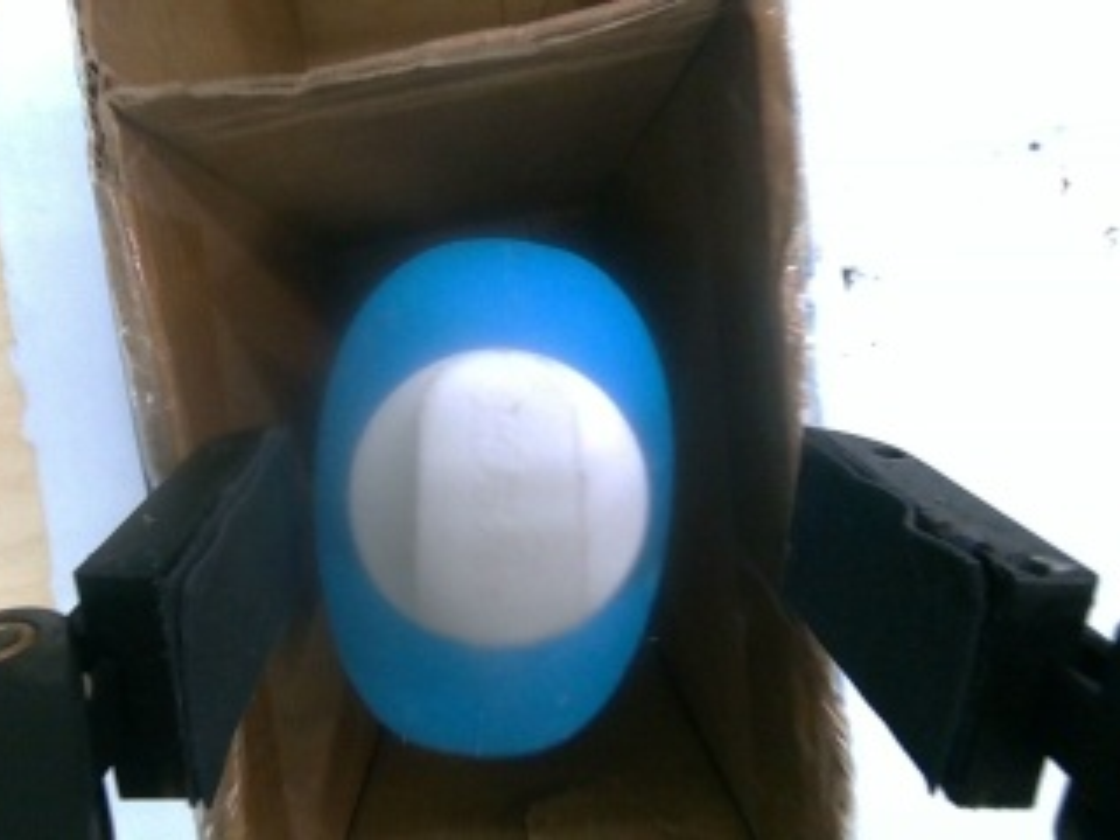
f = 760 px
The span of the white cap at (498, 481) from edge to edge is 3.1 centimeters.
distance from the box at (327, 131) to the white cap at (498, 481) is roughly 8.2 centimeters
Judging by eye, the white cap at (498, 481) is 7.5 centimeters from the camera.
